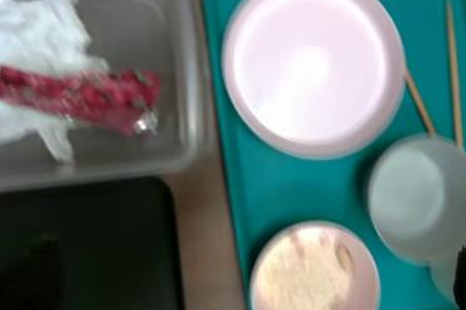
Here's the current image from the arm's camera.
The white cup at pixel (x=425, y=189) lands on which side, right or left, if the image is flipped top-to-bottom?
Right
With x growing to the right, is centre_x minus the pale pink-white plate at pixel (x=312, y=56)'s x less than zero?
Yes
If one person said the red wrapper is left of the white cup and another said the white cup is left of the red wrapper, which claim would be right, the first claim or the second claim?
The first claim
